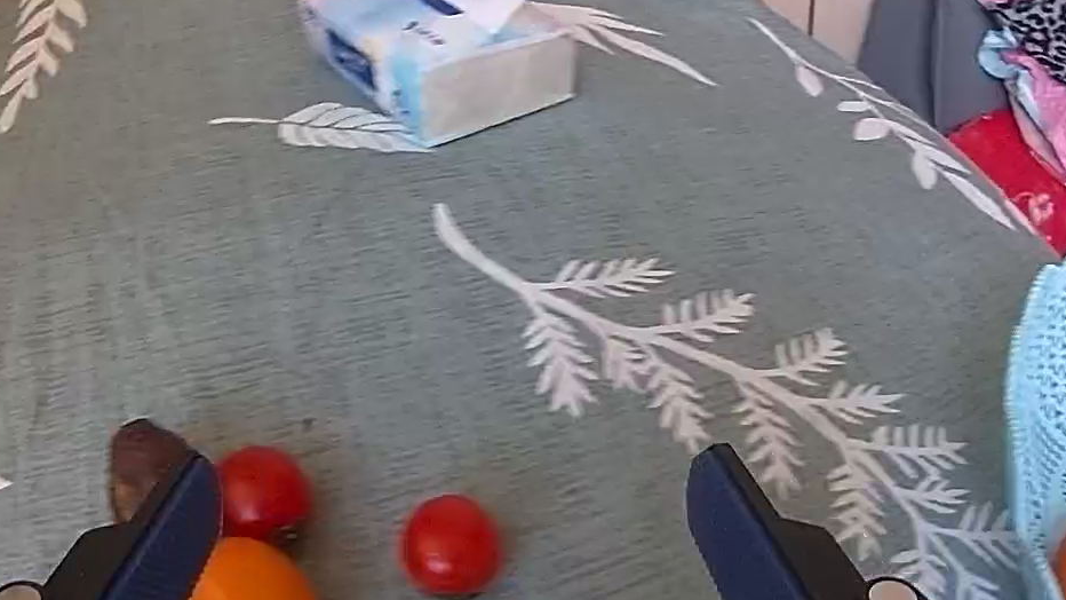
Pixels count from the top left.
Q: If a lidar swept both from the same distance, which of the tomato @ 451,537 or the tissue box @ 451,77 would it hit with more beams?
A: The tissue box
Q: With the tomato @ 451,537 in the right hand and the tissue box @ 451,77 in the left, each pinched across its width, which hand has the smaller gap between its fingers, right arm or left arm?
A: Right arm
